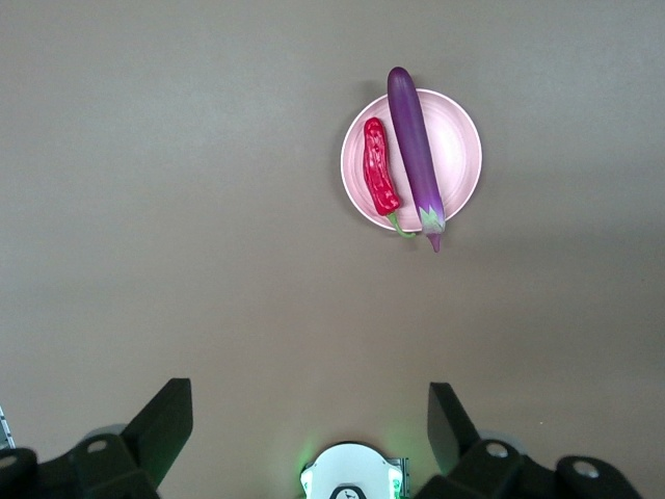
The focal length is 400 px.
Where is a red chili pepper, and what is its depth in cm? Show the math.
Position in the image: (375, 158)
Opposite edges: (365, 122), (396, 229)
Size in pixels = √((396 − 365)² + (229 − 122)²) = 111 px
True size ≈ 15.9 cm
Depth = focal length × true size / size in pixels = 400 × 15.9 / 111 = 57.3 cm
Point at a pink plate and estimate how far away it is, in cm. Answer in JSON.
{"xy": [451, 130], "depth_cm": 57.0}
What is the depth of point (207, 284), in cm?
66.2
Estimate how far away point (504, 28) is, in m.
0.539
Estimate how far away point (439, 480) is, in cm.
8.6
